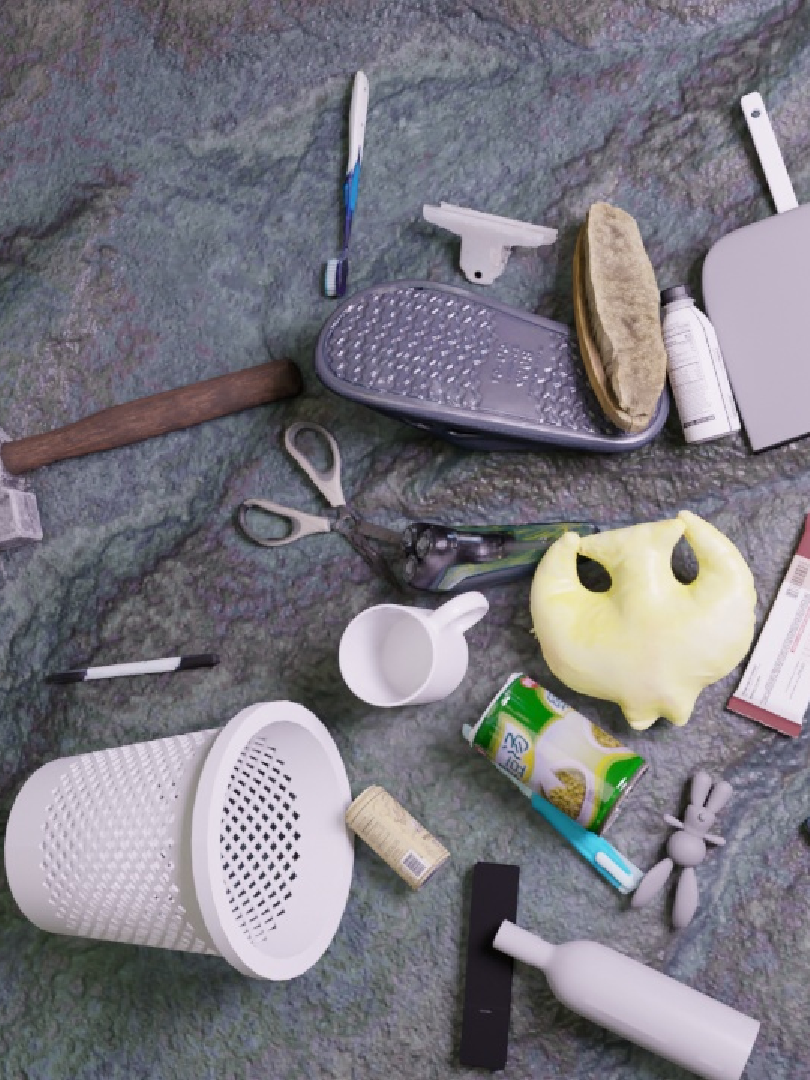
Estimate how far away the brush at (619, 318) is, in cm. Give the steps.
Edges: (606, 203), (631, 433)
Real span across the line of sight ≈ 17.0 cm
Apparent span = √((631 - 606)² + (433 - 203)²) = 231 px
Focal length ≈ 1380 px
Depth = focal length · real span / apparent span = 1380 · 17.0 / 231 = 101.6 cm
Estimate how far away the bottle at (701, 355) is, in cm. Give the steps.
Edges: (673, 287), (715, 439)
Real span across the line of sight ≈ 11.7 cm
Apparent span = √((715 - 673)² + (439 - 287)²) = 158 px
Depth = focal length · real span / apparent span = 1380 · 11.7 / 158 = 102.2 cm
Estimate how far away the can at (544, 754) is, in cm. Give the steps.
Edges: (487, 707), (621, 802)
Real span across the line of sight ≈ 12.1 cm
Apparent span = √((621 - 487)² + (802 - 707)²) = 164 px
Depth = focal length · real span / apparent span = 1380 · 12.1 / 164 = 101.8 cm
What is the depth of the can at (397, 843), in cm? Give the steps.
Edges: (356, 797), (435, 872)
Real span across the line of sight ≈ 8.3 cm
Apparent span = √((435 - 356)² + (872 - 797)²) = 109 px
Depth = focal length · real span / apparent span = 1380 · 8.3 / 109 = 105.1 cm
